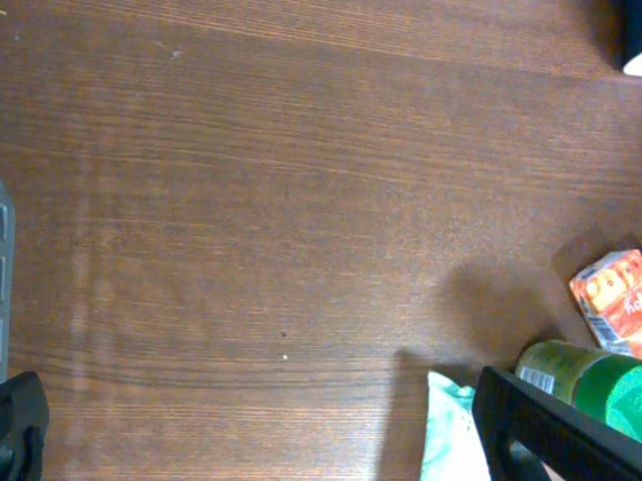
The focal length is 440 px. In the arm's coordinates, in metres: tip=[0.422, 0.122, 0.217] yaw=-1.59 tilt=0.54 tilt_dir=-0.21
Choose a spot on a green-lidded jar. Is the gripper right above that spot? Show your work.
Green-lidded jar: pixel (629, 392)
Where the gripper would land: (225, 309)
Offset right in the picture: about 0.250 m
Offset up in the picture: about -0.044 m
Picture right, in the arm's axes = (cos(yaw), sin(yaw)) = (cos(-1.59), sin(-1.59)) = (-0.019, -1.000)
Picture up, in the arm's axes = (-sin(yaw), cos(yaw)) = (1.000, -0.019)
Move = offset right * picture right + offset up * picture up = 0.250 * (-0.019, -1.000) + (-0.044) * (1.000, -0.019) = (-0.049, -0.249) m
Target = tip + move = (0.422, 0.122) + (-0.049, -0.249) = (0.373, -0.127) m
Length of the move = sqrt((-0.049)^2 + (-0.249)^2) = 0.254 m
Lined up (within 0.02 m)? 0.254 >= 0.02, so no
